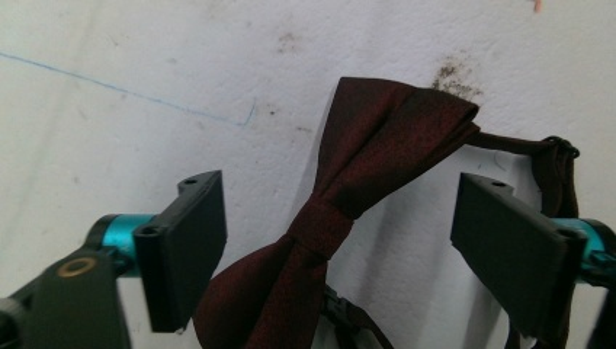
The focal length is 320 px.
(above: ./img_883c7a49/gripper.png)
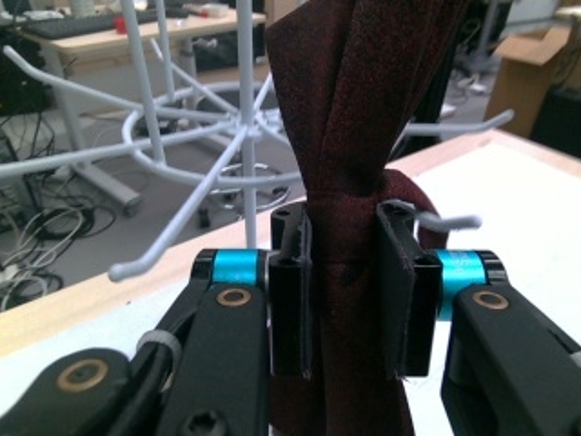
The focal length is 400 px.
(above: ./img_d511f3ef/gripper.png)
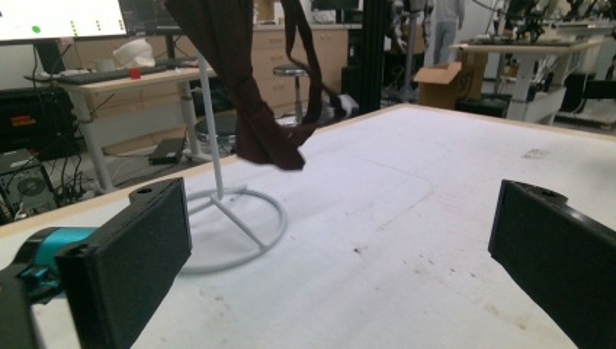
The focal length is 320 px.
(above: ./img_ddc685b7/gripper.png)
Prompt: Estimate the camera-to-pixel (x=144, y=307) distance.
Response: 68 millimetres

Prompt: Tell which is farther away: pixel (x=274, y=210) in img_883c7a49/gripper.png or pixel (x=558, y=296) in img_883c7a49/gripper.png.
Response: Pixel (x=274, y=210) in img_883c7a49/gripper.png

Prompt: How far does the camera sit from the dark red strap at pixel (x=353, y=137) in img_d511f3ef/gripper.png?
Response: 89 millimetres

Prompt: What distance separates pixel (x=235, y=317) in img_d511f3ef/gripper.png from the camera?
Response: 66 millimetres

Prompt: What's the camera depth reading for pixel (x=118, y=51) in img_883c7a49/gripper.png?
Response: 146 millimetres

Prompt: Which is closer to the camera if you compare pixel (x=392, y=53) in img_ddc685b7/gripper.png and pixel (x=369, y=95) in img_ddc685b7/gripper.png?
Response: Pixel (x=369, y=95) in img_ddc685b7/gripper.png

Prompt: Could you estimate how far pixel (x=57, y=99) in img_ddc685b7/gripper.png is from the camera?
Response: 2062 millimetres

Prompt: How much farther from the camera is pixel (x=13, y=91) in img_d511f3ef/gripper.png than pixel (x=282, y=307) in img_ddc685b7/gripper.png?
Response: 1947 millimetres

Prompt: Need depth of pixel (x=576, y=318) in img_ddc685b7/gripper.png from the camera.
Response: 66 millimetres

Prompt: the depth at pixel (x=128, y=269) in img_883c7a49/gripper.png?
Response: 69 millimetres

